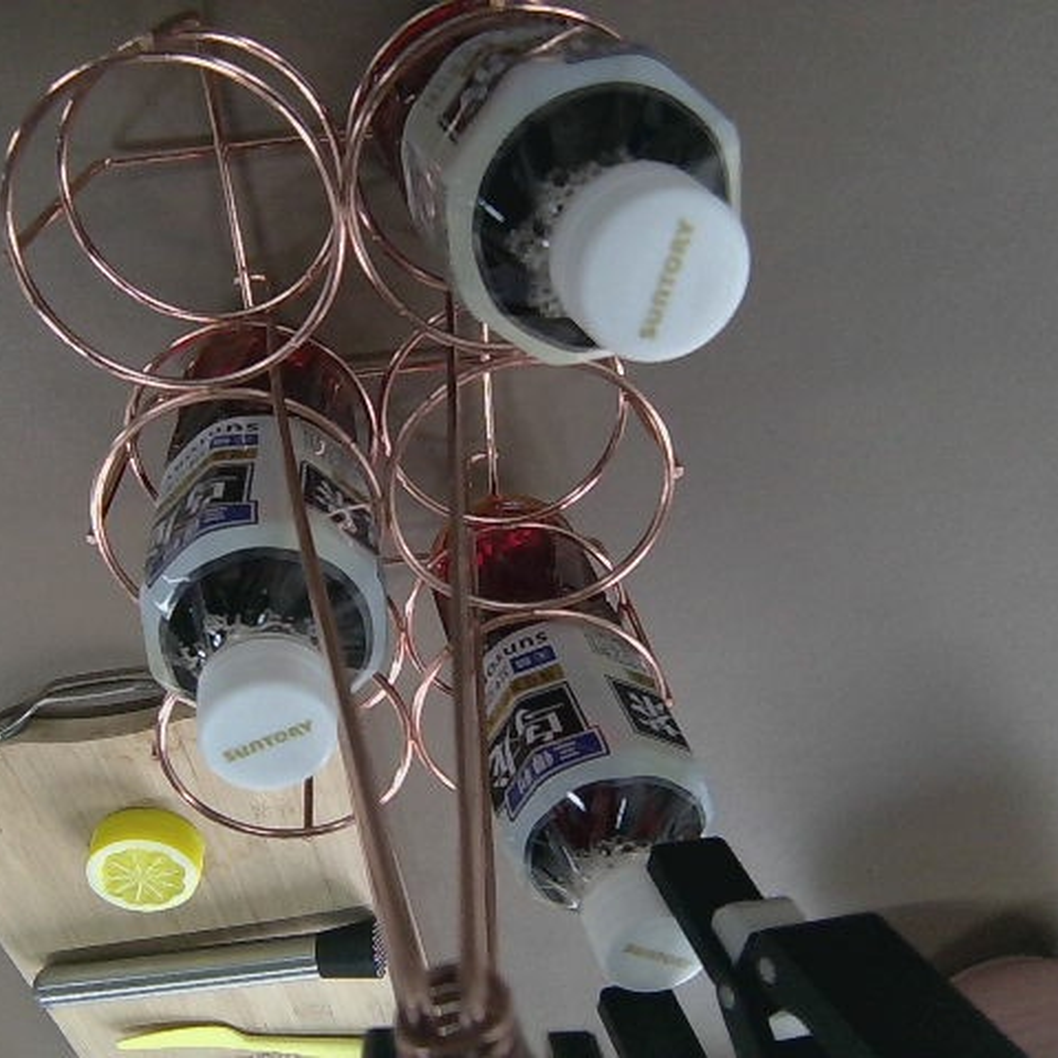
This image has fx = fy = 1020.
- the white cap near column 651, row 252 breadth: 3.4 cm
